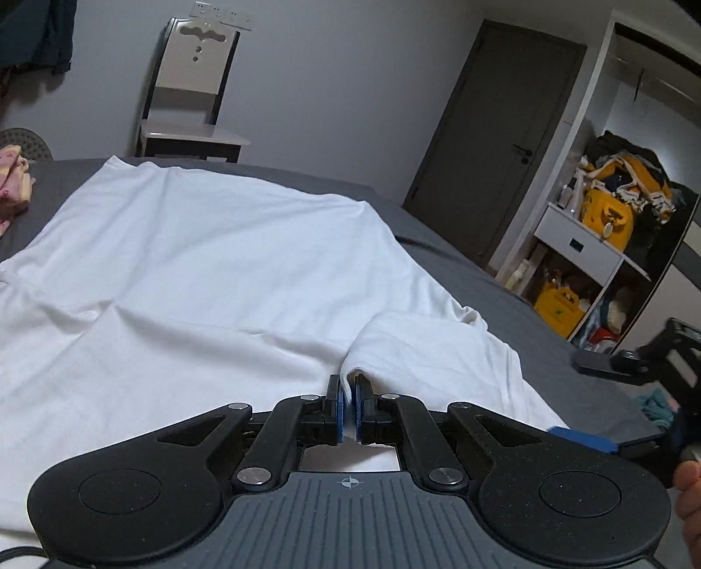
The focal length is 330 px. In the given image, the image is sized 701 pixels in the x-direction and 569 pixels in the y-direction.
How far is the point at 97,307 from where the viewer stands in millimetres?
140

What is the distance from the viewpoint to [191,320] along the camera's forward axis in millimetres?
167

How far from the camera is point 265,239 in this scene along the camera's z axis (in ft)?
0.920

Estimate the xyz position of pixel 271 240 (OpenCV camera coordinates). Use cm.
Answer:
(-7.2, -5.4, 28.4)

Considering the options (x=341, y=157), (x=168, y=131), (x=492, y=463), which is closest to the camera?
(x=492, y=463)

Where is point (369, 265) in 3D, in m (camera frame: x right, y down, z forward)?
(0.017, -0.034, 0.317)

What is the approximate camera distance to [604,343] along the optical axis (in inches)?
57.84

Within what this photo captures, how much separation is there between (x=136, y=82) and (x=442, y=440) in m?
1.688

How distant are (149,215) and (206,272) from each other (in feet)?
0.319

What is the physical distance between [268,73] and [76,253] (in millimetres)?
1697

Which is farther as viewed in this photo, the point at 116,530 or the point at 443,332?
the point at 443,332

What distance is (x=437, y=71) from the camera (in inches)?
79.13

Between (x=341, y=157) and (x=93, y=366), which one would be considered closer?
(x=93, y=366)

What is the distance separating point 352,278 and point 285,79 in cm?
170.2

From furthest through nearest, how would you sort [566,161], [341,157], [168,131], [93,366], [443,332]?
[341,157] > [566,161] > [168,131] > [443,332] > [93,366]

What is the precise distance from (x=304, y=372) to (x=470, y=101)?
9.082 feet

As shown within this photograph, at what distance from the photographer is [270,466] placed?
62 millimetres

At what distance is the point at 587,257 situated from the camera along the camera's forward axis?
1.433 meters

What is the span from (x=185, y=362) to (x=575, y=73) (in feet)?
8.950

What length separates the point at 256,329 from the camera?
0.181 m

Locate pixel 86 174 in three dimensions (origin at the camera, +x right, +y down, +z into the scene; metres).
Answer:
(-0.303, -0.143, 0.261)

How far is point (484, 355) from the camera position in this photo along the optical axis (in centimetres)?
23.6

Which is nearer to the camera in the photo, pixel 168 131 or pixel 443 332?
pixel 443 332
